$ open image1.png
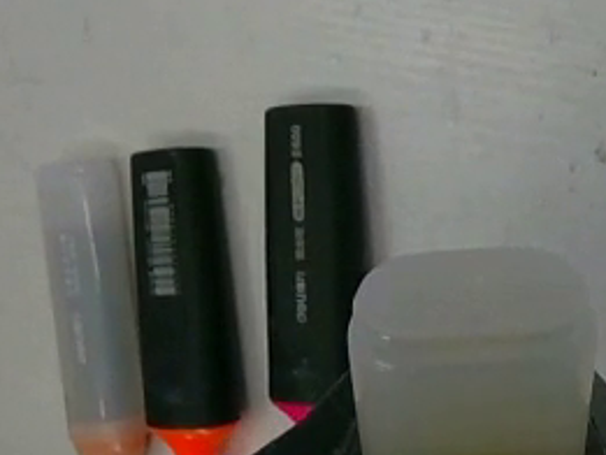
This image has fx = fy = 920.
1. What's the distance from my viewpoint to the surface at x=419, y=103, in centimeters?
~22.0 cm
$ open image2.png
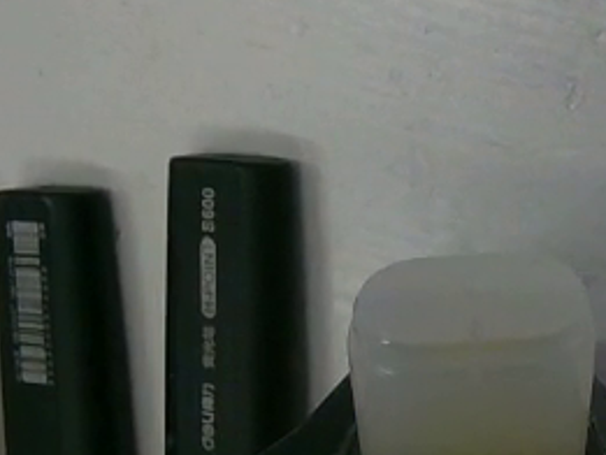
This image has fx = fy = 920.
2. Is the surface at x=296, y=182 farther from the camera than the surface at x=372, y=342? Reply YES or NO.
YES
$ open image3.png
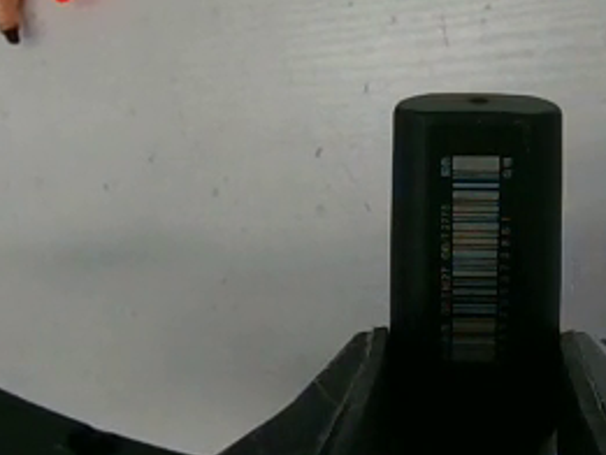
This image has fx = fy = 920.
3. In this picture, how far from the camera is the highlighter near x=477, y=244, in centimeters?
~12.7 cm
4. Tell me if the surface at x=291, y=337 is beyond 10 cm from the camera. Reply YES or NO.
YES
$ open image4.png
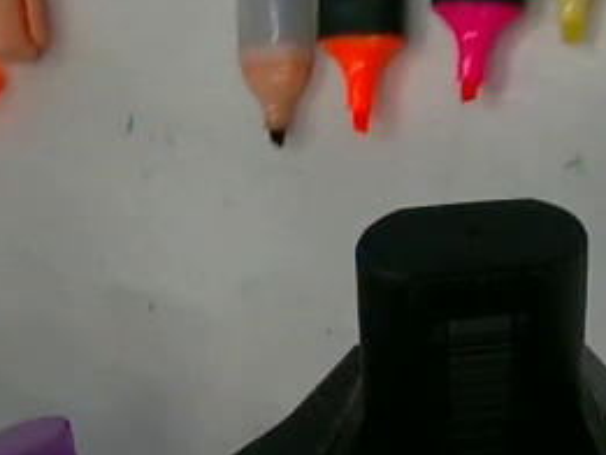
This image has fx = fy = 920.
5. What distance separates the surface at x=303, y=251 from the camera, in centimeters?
~29.8 cm
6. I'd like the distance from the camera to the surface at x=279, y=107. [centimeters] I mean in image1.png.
~22.8 cm
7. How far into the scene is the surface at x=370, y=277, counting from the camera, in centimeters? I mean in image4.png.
~9.1 cm
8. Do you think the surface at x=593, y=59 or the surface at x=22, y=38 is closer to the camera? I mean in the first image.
the surface at x=593, y=59
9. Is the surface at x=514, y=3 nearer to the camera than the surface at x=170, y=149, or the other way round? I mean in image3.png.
the surface at x=514, y=3
